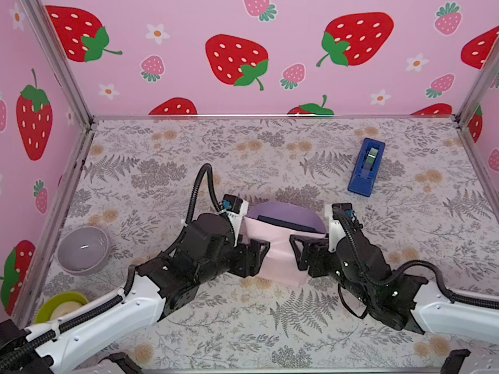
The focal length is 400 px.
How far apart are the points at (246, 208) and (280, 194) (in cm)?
30.6
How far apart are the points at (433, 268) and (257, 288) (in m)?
0.40
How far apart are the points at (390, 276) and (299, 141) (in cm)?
58.6
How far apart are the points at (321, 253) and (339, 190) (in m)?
0.36
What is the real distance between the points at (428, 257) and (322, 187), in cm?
31.0
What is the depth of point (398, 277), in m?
0.66
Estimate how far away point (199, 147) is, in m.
1.17
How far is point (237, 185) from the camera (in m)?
1.08
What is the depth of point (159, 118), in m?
1.25
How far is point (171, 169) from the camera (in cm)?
111.9
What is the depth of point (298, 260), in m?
0.78
